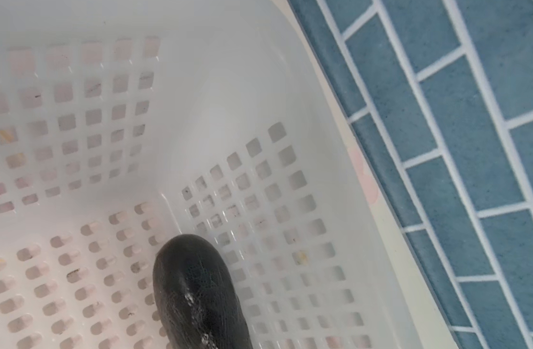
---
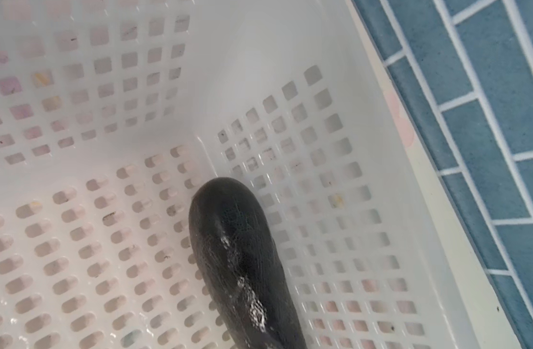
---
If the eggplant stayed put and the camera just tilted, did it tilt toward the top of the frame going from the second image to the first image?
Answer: Yes
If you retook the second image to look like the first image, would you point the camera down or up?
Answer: Up
